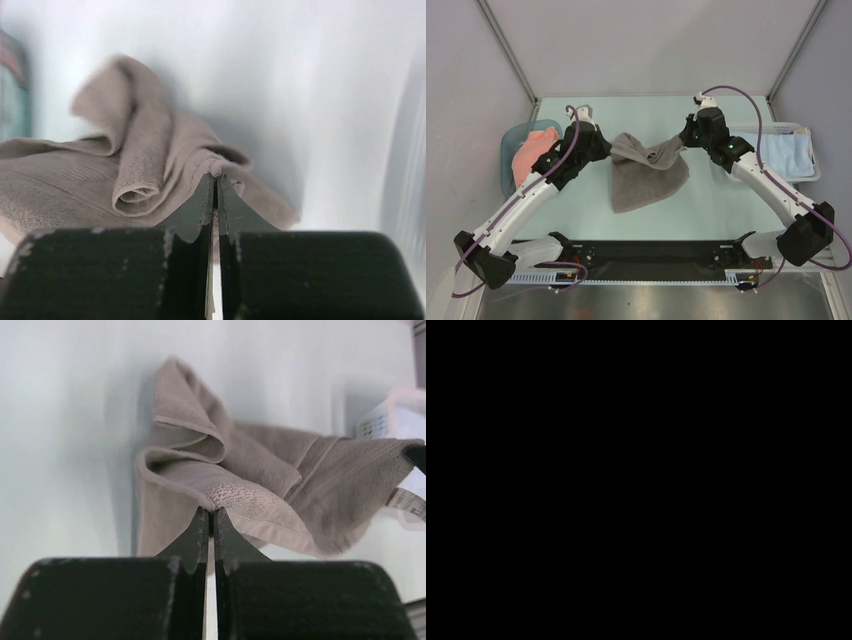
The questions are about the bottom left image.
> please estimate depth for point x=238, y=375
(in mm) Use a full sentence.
The camera sees point x=238, y=375 at a depth of 450mm.
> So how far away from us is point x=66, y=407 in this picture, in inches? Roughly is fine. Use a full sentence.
The z-distance from the camera to point x=66, y=407 is 13in.
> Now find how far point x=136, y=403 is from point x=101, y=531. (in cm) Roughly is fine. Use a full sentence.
Taking depth into account, point x=101, y=531 and point x=136, y=403 are 19cm apart.
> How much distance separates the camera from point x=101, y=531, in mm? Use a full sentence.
The distance from the camera to point x=101, y=531 is 336mm.
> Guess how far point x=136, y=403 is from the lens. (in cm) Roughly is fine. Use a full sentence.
The camera is separated from point x=136, y=403 by 37cm.
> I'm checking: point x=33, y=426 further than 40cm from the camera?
nope
